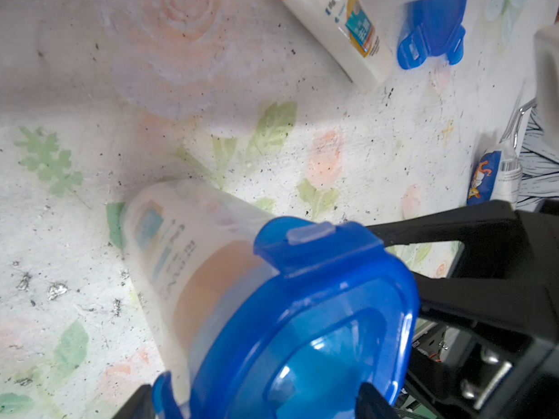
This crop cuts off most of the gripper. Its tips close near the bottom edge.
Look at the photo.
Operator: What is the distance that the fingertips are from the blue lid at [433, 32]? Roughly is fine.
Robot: 13 inches
